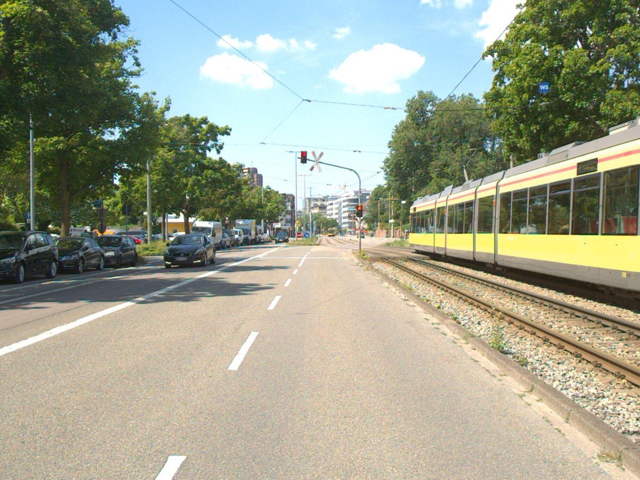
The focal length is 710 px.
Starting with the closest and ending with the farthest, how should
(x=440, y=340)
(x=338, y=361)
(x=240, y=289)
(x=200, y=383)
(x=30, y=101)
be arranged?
(x=200, y=383), (x=338, y=361), (x=440, y=340), (x=240, y=289), (x=30, y=101)

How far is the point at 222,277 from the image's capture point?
913 inches

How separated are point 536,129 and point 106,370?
31.6m

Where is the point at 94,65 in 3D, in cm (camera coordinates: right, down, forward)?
(-864, -638, 2726)

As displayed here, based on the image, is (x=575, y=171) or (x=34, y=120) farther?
(x=34, y=120)

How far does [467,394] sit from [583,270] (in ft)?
33.7

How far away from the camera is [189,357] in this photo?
863 cm

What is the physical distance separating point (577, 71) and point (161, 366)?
99.1 ft

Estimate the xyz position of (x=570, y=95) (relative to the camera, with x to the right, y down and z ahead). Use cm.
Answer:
(1347, -743, 3771)

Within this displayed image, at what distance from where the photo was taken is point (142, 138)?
3674 centimetres

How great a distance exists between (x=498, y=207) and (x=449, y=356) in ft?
52.0

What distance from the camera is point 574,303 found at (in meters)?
15.1

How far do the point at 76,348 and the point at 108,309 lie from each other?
4736mm

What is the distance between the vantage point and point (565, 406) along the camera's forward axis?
5.98 meters

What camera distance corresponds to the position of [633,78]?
3341 cm

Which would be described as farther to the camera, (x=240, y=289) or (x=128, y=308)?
(x=240, y=289)

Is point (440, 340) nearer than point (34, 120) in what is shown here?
Yes

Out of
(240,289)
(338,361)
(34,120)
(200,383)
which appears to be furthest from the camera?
(34,120)

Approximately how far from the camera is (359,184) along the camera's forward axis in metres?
45.8

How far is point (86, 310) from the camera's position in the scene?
45.4 feet

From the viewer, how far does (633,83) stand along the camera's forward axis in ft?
111

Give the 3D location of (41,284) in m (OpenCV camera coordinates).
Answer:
(-8.96, 1.35, 23.08)

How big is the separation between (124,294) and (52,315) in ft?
14.1
